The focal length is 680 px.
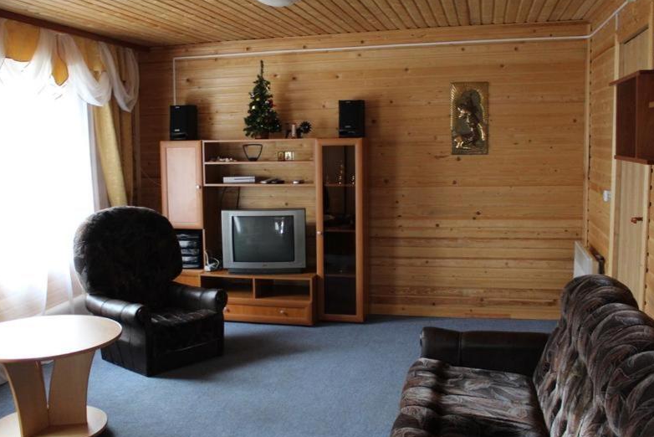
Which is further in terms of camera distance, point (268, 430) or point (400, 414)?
point (268, 430)

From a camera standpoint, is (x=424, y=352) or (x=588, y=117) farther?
(x=588, y=117)

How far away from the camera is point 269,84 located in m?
6.06

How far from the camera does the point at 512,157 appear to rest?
5740 mm

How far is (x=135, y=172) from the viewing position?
6.33 m

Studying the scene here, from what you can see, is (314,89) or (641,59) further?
(314,89)

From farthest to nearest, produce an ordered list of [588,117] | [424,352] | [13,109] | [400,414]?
[588,117] > [13,109] > [424,352] > [400,414]

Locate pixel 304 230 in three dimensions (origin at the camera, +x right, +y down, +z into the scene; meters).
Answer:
(-0.19, 0.10, 5.74)

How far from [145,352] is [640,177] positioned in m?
3.16

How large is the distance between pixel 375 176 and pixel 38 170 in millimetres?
2767

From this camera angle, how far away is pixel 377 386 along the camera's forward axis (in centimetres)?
429

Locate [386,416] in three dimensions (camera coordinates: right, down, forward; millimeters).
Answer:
(332, 1105, 3834)

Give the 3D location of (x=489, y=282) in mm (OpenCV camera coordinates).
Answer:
(1384, 545, 5891)

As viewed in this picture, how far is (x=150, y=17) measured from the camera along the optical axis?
4861 mm

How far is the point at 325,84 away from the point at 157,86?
5.35 ft

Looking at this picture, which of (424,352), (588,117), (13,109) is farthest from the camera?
(588,117)

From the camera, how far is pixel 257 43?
605 centimetres

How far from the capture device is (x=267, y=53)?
6.04 meters

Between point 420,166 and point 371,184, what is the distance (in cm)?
45

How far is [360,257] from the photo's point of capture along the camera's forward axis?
569 centimetres

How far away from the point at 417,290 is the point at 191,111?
8.40ft

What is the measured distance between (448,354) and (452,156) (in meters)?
2.75

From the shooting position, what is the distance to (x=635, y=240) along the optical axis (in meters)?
3.94
